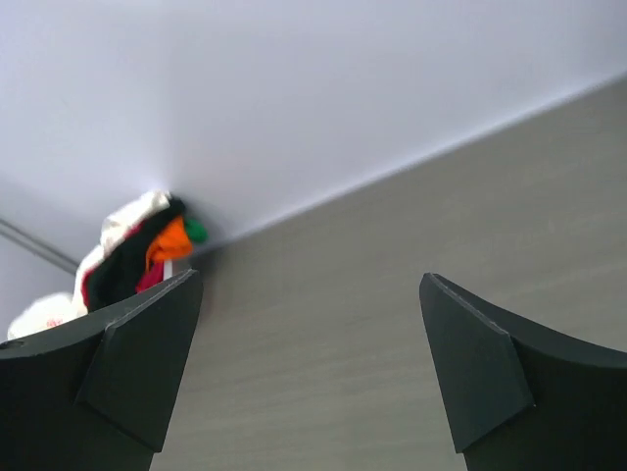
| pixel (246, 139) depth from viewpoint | 63.4 centimeters |
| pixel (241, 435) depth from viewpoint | 49.7 centimeters |
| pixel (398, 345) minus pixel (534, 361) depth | 37.7 centimeters |
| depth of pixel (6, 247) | 82.2 centimeters |
